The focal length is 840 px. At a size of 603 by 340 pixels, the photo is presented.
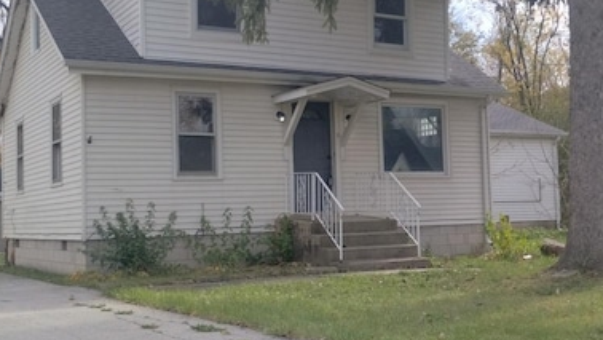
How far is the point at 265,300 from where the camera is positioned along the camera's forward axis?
9977 mm

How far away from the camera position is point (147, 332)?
27.1 ft

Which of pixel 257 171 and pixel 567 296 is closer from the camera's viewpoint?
pixel 567 296

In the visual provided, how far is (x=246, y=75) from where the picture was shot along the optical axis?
14819 mm

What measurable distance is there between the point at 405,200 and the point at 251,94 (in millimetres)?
3539

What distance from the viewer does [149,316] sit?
9422mm

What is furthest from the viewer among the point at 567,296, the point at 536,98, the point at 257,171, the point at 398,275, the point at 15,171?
the point at 536,98

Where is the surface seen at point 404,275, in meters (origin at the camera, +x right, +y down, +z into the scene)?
(1.54, 1.58, 12.55)

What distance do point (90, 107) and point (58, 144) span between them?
6.96 ft

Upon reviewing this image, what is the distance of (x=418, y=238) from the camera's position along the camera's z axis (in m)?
14.9

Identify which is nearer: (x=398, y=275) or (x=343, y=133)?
(x=398, y=275)

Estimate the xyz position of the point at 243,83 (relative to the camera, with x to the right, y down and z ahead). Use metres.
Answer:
(-1.04, -1.54, 15.07)

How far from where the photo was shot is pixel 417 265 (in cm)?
1411

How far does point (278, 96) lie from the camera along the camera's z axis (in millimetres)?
15194

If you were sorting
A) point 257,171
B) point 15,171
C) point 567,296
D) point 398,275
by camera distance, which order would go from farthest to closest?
point 15,171
point 257,171
point 398,275
point 567,296

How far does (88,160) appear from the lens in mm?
13931

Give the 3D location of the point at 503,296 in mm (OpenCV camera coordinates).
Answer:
(2319, 1450, 9582)

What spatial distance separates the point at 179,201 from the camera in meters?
14.6

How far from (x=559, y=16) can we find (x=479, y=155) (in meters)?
22.9

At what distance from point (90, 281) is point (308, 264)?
140 inches

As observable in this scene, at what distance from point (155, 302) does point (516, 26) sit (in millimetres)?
31848

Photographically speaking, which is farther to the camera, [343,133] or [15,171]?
[15,171]

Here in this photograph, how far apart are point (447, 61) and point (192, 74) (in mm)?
5649
